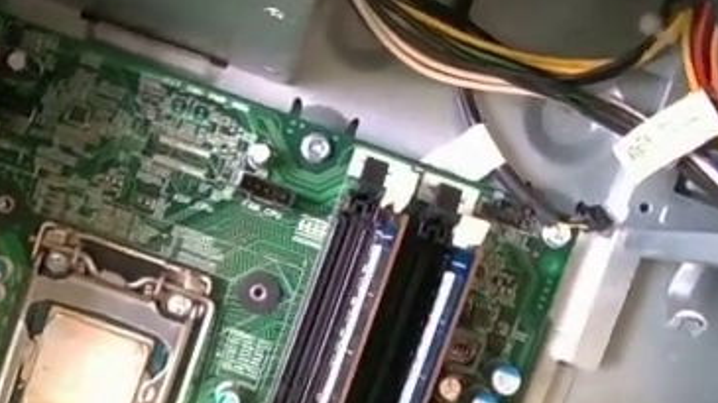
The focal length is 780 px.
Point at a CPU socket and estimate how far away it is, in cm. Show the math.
Location: (113, 331)
Edge pixels: (13, 336), (190, 389)
Size in pixels = √((190 - 13)² + (389 - 336)²) = 185 px
Real size ≈ 5.1 cm
Distance = focal length · real size / size in pixels = 780 · 5.1 / 185 = 21.5 cm
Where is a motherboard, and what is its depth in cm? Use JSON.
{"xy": [59, 291], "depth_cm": 21.5}
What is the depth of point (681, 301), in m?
0.217
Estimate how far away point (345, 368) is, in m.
0.200
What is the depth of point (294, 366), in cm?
21.5
